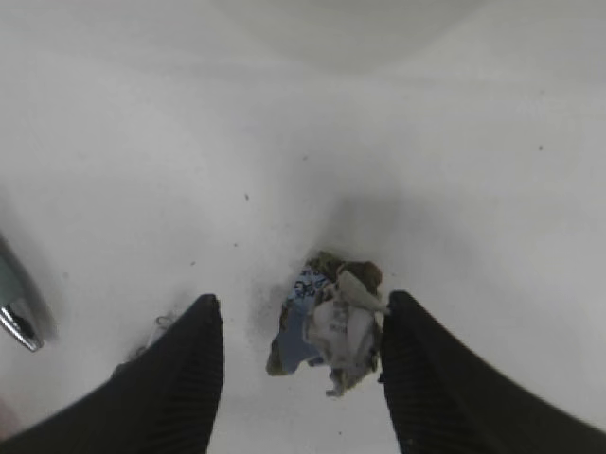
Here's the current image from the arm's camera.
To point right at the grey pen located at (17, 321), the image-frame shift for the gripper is down.
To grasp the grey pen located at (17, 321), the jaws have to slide left.
